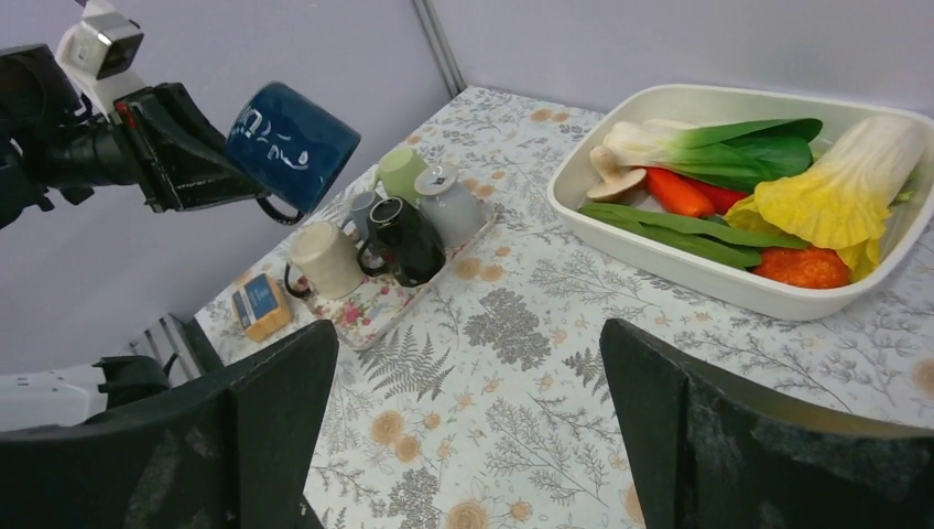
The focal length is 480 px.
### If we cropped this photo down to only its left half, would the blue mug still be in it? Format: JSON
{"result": "yes"}

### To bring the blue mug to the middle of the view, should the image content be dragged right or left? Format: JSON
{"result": "right"}

